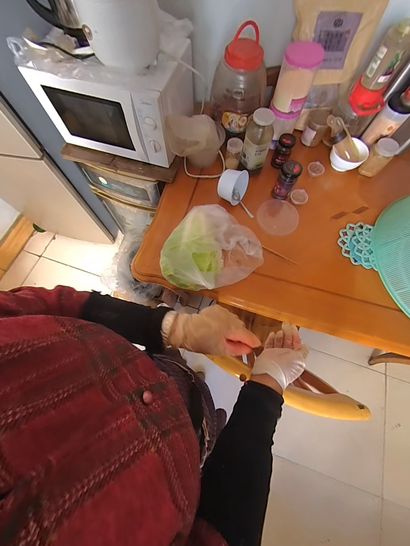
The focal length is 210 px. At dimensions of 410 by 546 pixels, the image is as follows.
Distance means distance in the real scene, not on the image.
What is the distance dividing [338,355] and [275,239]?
96.0cm

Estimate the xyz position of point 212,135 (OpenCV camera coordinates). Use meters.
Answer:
(0.024, -0.417, 0.636)

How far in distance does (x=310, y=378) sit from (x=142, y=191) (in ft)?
3.02

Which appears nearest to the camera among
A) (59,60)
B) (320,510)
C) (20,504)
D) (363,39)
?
(20,504)

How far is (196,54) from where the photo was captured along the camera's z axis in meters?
0.84

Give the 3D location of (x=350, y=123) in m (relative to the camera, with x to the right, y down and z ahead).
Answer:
(0.512, -0.527, 0.736)

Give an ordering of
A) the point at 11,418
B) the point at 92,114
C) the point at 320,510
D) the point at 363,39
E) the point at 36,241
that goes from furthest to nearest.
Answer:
1. the point at 36,241
2. the point at 92,114
3. the point at 320,510
4. the point at 363,39
5. the point at 11,418

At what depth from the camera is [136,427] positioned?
197 mm

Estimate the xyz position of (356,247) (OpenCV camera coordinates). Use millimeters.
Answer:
(497, -83, 687)

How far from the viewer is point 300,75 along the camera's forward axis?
0.62 meters

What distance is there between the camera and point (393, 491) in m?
1.11

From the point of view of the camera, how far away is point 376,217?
0.73 m

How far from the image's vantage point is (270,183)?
841mm

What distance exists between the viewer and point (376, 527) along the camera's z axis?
3.189 feet

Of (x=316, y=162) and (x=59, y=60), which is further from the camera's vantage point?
(x=316, y=162)

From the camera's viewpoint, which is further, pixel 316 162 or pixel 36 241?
pixel 36 241

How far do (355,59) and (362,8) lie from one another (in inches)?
4.51

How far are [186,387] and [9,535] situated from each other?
370 mm

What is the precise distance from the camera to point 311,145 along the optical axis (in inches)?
32.57

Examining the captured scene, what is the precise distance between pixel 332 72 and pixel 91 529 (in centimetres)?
116.0

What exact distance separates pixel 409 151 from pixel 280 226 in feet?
2.09

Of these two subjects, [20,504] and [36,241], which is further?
[36,241]

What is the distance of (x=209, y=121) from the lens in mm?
662
